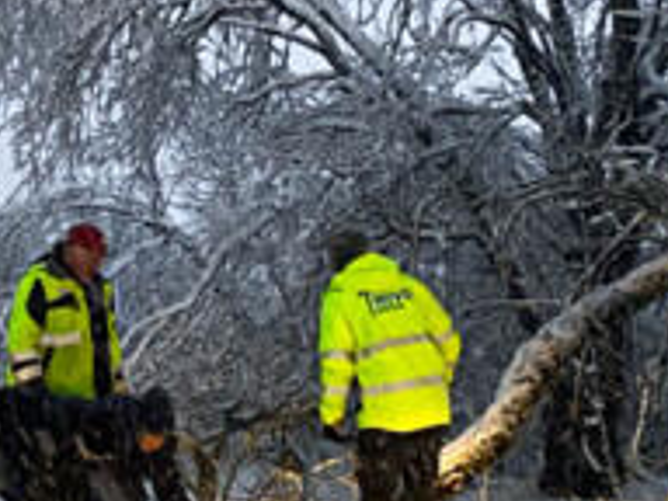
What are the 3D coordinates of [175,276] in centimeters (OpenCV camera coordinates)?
(-126, 21, 1011)

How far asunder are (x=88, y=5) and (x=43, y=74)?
0.86 metres

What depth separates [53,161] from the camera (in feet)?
31.5

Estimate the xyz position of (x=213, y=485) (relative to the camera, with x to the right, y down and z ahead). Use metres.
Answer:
(-0.53, 1.04, 5.65)

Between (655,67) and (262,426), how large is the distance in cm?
493

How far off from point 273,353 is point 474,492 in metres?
2.10

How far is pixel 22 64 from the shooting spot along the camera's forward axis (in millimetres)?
9126

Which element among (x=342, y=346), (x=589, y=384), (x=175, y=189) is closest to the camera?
(x=342, y=346)

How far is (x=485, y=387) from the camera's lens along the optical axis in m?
10.6

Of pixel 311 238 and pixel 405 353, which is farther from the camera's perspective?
pixel 311 238

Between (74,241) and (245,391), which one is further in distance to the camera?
(245,391)

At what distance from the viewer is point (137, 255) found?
33.2 ft

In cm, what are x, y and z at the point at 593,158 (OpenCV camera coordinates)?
(108, -39, 573)

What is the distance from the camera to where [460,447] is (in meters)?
5.23

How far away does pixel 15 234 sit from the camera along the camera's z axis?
10.7 meters

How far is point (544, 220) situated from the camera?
8968 millimetres

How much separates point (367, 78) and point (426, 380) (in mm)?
4442

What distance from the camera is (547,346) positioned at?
5.42 m

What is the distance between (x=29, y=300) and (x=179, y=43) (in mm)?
4654

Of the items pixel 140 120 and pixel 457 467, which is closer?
pixel 457 467

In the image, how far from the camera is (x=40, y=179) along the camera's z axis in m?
9.74

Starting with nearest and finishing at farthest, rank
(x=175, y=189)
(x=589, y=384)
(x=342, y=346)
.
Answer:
(x=342, y=346), (x=589, y=384), (x=175, y=189)

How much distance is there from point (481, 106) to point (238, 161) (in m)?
1.77
